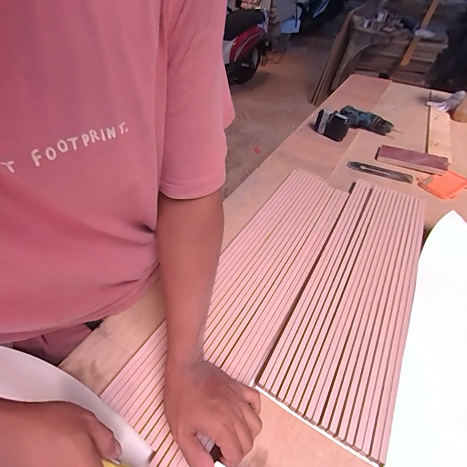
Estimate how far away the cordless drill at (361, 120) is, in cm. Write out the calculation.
Endpoints: (315, 130), (389, 121)
Actual span: about 25.4 cm
Span in pixels = sqrt((389 - 315)^2 + (130 - 121)^2) = 75 px
Focal length: about 280 px
Distance = focal length * actual span / span in pixels = 280 * 25.4 / 75 = 94.8 cm
